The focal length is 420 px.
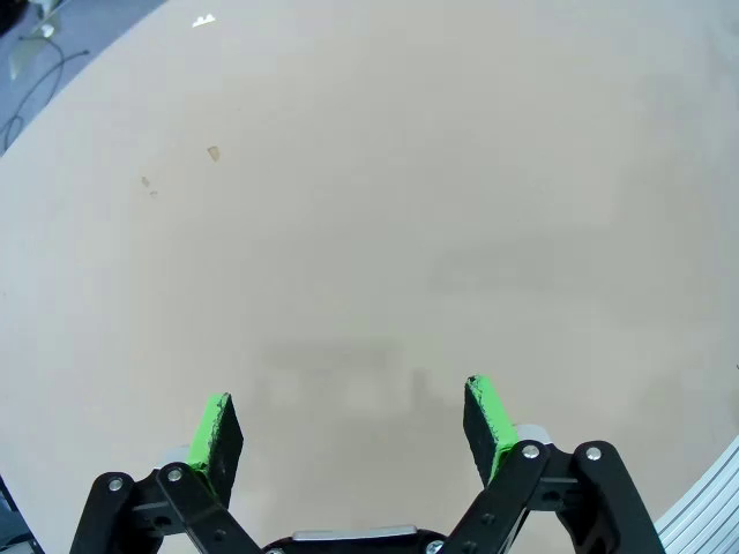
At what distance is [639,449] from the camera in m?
0.23

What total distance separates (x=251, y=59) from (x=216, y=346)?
0.713 feet

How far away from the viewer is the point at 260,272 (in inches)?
10.25

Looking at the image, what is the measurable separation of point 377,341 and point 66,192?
29.2cm

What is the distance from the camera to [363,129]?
26.3 centimetres

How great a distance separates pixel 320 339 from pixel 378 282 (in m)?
0.05

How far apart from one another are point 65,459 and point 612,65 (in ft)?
1.77

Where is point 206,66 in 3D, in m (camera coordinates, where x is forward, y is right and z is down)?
(0.279, -0.137, -0.186)

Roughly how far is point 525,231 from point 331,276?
0.411 ft

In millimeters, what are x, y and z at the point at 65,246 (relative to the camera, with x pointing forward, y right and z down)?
(274, -257, -43)

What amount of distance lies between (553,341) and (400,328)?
0.10 metres

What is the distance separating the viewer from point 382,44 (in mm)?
267

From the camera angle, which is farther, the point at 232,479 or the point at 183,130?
the point at 183,130

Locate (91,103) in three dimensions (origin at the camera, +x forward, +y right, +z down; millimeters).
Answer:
(286, -259, -177)

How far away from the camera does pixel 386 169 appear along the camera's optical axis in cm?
26.0

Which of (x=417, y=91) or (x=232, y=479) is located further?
(x=417, y=91)

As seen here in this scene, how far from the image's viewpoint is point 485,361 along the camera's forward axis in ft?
0.81

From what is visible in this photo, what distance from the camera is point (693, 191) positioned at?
0.24 m

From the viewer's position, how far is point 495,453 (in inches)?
4.16

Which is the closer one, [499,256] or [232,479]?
[232,479]

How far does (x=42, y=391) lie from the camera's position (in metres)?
0.27
